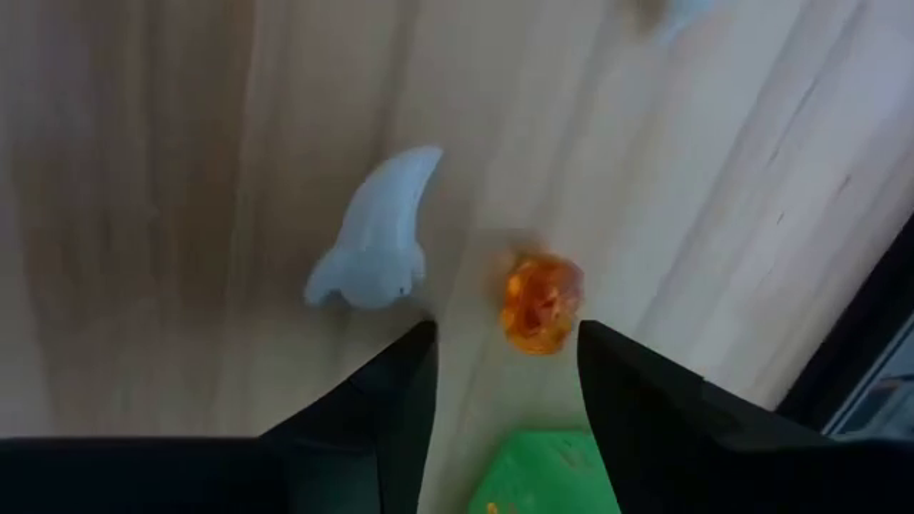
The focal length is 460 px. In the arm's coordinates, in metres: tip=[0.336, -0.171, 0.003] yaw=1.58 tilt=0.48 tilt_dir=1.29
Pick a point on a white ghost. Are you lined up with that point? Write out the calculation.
White ghost: pixel (374, 250)
Spot straight below the gripper: (486, 314)
Error right in the image ~ -0.028 m
Error up in the image ~ 0.026 m
Image right, in the arm's axes = (cos(yaw), sin(yaw)) = (cos(1.58), sin(1.58)) = (-0.009, 1.000)
Image up, in the arm's axes = (-sin(yaw), cos(yaw)) = (-1.000, -0.009)
Move = error right * image right + error up * image up = -0.028 * (-0.009, 1.000) + 0.026 * (-1.000, -0.009) = (-0.026, -0.028) m
Target = tip + move = (0.336, -0.171) + (-0.026, -0.028) = (0.310, -0.199) m
Distance to move = sqrt((-0.026)**2 + (-0.028)**2) = 0.038 m
Lined up (within 0.02 m)? 0.038 >= 0.02, so no
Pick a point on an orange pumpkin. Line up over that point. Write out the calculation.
Orange pumpkin: pixel (540, 303)
Spot straight below the gripper: (486, 314)
Error right in the image ~ 0.011 m
Error up in the image ~ 0.005 m
Image right, in the arm's axes = (cos(yaw), sin(yaw)) = (cos(1.58), sin(1.58)) = (-0.009, 1.000)
Image up, in the arm's axes = (-sin(yaw), cos(yaw)) = (-1.000, -0.009)
Move = error right * image right + error up * image up = 0.011 * (-0.009, 1.000) + 0.005 * (-1.000, -0.009) = (-0.005, 0.011) m
Target = tip + move = (0.336, -0.171) + (-0.005, 0.011) = (0.331, -0.160) m
Distance to move = sqrt((-0.005)**2 + 0.011**2) = 0.012 m
Lined up to begin with (within 0.02 m)? 0.012 < 0.02, so yes
